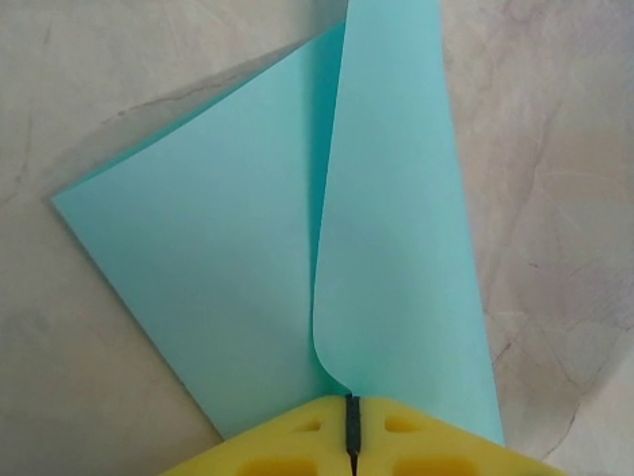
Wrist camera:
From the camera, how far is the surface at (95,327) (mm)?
68
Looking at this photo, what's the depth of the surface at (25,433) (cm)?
6.4
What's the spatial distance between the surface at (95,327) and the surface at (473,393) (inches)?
3.3
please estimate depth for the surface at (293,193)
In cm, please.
8.5
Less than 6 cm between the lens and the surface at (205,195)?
No.
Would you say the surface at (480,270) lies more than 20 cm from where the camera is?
No.
